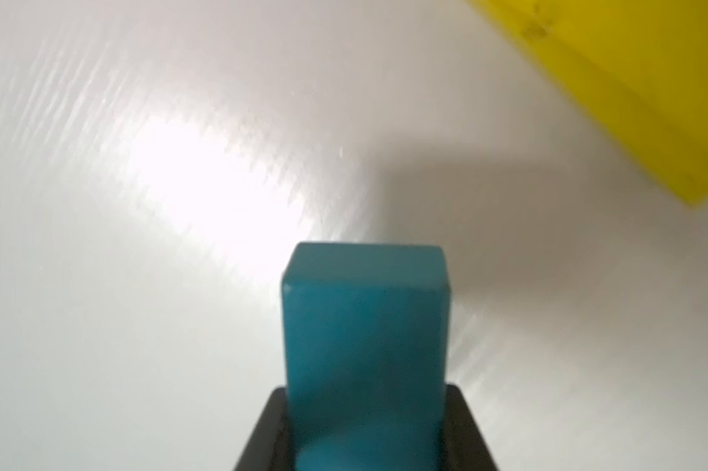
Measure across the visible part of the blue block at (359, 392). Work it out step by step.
Real size ≈ 2.9 cm
Edges: (287, 389), (443, 396)
Apparent size = √((443 − 287)² + (396 − 389)²) = 156 px
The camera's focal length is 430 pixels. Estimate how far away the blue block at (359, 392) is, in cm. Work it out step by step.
Depth = focal length × real size ÷ apparent size = 430 × 2.9 ÷ 156 = 8.0 cm
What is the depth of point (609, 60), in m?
0.085
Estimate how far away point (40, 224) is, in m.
0.113
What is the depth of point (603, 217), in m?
0.105
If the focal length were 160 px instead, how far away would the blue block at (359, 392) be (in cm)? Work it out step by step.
Depth = focal length × real size ÷ apparent size = 160 × 2.9 ÷ 156 = 3.0 cm
